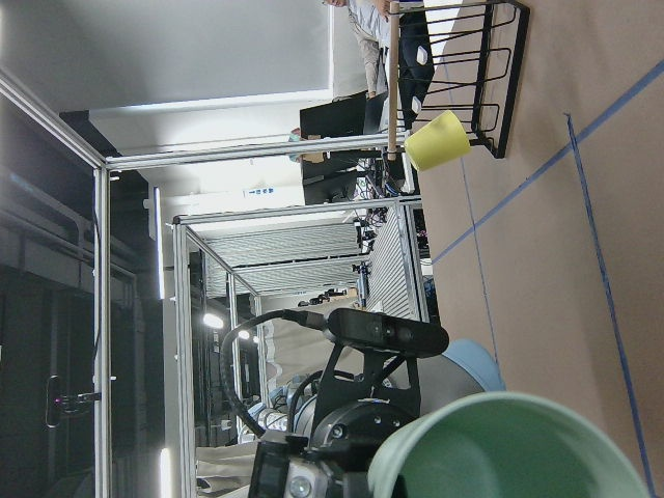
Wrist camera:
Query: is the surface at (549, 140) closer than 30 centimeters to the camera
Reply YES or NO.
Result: NO
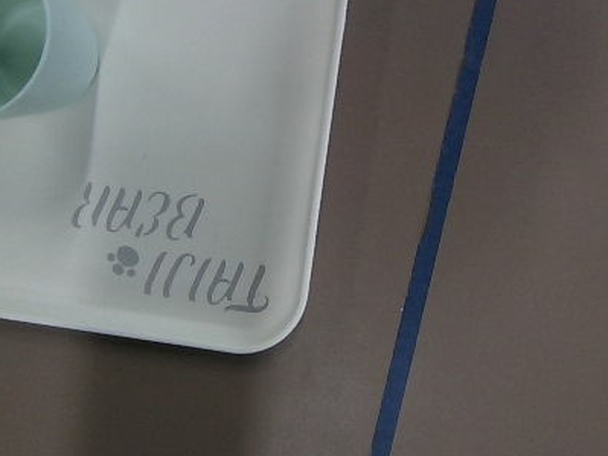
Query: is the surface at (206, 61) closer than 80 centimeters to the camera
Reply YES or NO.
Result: YES
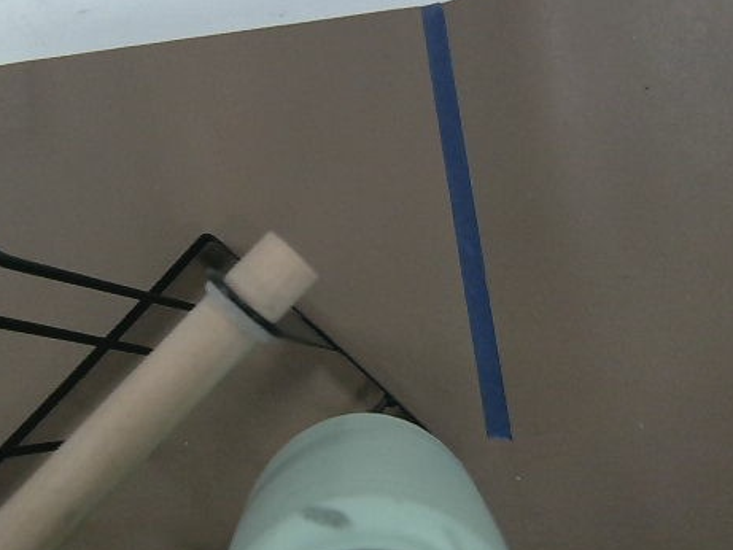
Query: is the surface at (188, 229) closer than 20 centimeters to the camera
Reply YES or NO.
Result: NO
